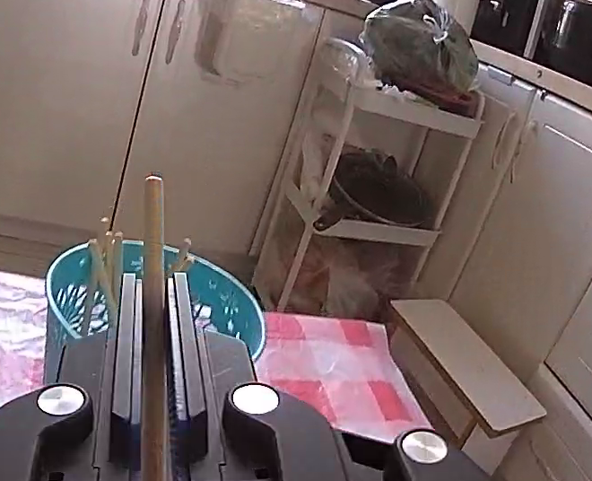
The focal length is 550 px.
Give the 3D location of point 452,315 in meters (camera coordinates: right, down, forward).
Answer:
(0.345, 0.167, 1.169)

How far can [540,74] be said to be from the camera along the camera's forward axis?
1094 millimetres

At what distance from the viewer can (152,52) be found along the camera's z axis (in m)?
1.141

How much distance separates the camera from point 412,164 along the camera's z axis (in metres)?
1.500

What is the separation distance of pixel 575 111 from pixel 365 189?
0.537 metres

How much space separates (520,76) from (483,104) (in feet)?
0.413

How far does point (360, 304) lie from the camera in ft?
4.135

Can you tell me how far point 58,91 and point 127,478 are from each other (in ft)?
3.983

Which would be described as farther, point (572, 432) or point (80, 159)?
point (80, 159)

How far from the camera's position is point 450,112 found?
1182 mm

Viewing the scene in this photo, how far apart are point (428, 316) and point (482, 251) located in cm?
23.3

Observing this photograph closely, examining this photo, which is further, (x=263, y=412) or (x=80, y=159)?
(x=80, y=159)

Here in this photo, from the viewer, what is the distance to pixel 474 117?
1235mm

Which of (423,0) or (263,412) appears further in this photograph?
(423,0)

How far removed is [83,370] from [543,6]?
153.3cm

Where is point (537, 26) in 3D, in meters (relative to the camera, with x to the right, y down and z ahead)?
(0.685, -0.525, 1.317)

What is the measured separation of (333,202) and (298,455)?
45.58 inches

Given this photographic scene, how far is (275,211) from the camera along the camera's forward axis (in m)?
1.391

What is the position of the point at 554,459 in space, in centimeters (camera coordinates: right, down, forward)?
(53.3, 43.6, 94.9)

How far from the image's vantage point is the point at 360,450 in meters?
0.087

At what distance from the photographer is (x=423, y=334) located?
1058 millimetres

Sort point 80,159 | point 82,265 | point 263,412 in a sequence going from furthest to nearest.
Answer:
1. point 80,159
2. point 82,265
3. point 263,412

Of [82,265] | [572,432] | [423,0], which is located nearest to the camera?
[82,265]
